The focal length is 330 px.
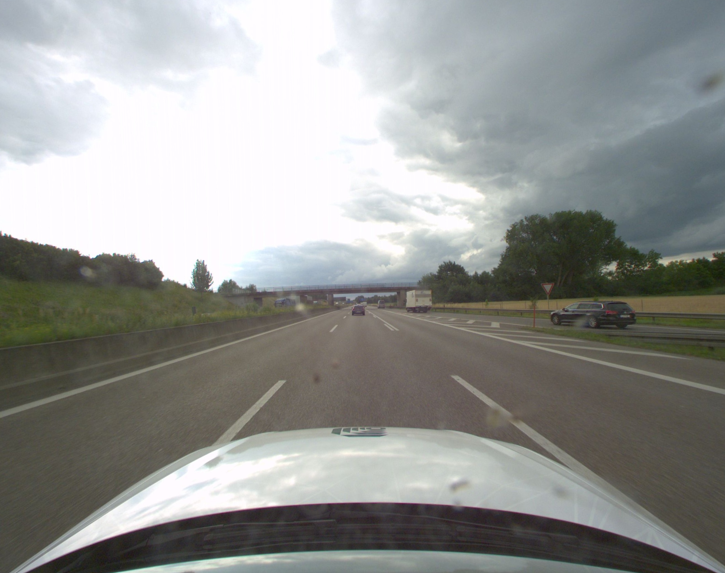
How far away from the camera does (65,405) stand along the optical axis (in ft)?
16.9

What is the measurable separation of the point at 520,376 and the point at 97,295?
57.8m

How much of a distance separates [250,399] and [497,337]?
11.4m

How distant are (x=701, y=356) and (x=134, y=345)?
14639mm

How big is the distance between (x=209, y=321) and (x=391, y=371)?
32.0 feet

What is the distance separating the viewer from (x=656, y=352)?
940cm

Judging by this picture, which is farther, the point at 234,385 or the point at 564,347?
the point at 564,347

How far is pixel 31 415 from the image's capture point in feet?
15.2

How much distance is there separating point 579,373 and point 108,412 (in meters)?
8.47

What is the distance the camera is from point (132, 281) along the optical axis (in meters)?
61.1

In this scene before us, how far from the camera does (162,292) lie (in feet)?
218

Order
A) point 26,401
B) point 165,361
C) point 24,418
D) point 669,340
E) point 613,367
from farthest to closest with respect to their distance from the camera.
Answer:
point 669,340, point 165,361, point 613,367, point 26,401, point 24,418

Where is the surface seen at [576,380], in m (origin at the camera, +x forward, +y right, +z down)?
(6.24, 3.99, 1.75)

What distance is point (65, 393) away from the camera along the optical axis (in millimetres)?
5895

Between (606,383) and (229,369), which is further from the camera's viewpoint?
(229,369)

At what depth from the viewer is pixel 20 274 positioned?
129 feet

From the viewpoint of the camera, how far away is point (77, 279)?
48.2 m

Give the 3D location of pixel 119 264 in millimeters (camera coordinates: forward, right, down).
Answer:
(56992, -42488, -3715)

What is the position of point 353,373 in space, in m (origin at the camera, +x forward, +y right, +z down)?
(7.20, -0.22, 1.89)

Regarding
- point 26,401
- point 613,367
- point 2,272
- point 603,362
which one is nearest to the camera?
point 26,401

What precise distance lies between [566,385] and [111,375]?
9.60m

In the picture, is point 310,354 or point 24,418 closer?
point 24,418

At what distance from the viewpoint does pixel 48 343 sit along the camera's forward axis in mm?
6160
